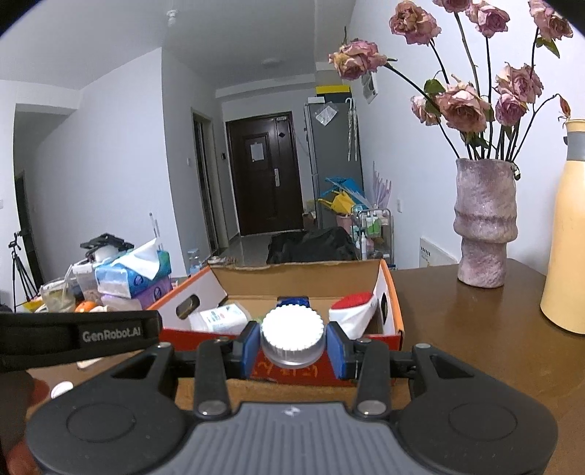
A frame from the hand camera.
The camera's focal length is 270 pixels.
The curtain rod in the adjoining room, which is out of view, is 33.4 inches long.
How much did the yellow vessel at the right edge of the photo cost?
The price of the yellow vessel cannot be determined from the photo.
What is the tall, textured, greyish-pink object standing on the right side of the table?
It is a vase holding long-stemmed flowers.
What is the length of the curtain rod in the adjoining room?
The curtain rod is 33.4 inches long.
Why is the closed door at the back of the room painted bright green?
It is dark brown, not green.
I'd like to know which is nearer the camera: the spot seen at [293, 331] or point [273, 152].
the spot seen at [293, 331]
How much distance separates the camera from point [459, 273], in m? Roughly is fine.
0.48 metres
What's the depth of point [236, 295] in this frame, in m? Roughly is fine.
0.52 metres
